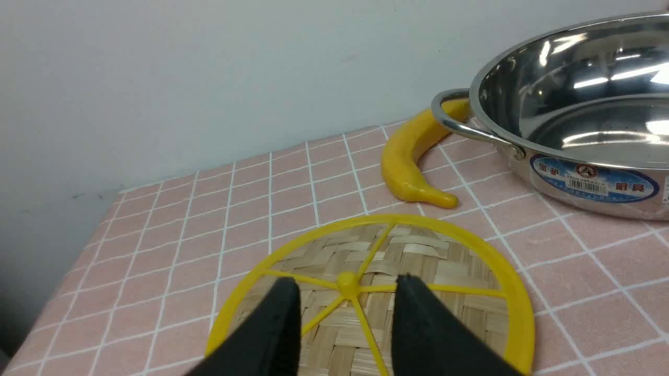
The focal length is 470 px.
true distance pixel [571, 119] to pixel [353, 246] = 9.9 in
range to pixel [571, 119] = 17.8 in
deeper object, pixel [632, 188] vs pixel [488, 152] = pixel [488, 152]
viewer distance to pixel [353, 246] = 14.8 in
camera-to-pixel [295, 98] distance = 21.7 in
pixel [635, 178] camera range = 11.6 in
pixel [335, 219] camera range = 16.7 in
